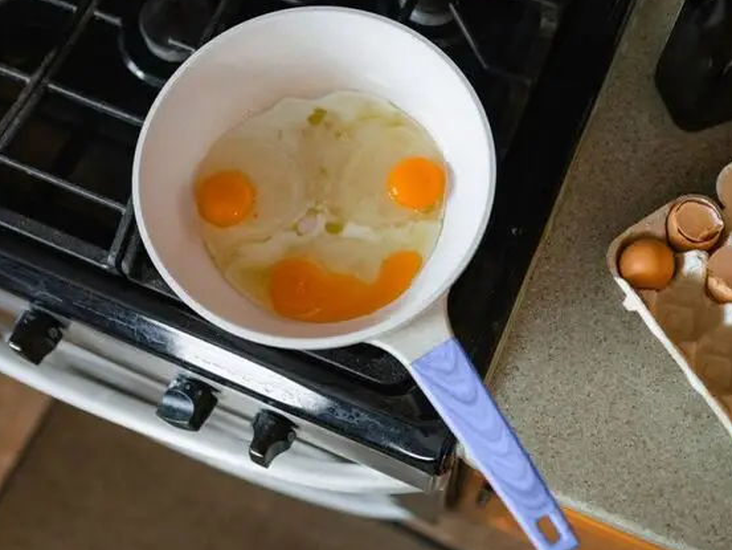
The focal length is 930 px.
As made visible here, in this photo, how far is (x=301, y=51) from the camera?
0.69m

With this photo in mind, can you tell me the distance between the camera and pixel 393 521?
4.59 feet

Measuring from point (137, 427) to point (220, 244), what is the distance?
0.29 meters

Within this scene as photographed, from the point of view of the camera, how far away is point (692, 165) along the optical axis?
2.26ft

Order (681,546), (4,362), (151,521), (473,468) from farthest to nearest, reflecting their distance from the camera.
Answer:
(151,521), (4,362), (473,468), (681,546)

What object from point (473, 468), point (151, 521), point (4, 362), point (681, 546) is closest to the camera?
point (681, 546)

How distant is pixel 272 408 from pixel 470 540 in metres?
0.79

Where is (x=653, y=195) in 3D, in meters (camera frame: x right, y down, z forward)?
(0.21, -0.06, 0.69)

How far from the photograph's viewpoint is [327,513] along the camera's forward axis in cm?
142

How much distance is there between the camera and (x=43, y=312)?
713 millimetres

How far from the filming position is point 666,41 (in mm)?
701

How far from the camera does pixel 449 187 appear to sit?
26.7 inches

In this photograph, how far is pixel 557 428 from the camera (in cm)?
64

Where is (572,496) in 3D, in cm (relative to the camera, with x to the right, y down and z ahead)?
(14, 15, 63)

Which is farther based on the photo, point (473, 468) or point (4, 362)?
point (4, 362)

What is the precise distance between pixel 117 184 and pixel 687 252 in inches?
17.1

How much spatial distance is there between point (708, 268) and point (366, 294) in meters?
0.24

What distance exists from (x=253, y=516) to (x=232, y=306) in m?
0.87

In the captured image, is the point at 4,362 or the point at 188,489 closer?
the point at 4,362

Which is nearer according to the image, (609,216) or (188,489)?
(609,216)

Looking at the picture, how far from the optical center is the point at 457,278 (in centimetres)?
62

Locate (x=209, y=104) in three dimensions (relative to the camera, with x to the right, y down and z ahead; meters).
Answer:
(-0.11, -0.13, 0.69)

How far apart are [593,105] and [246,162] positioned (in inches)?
10.6
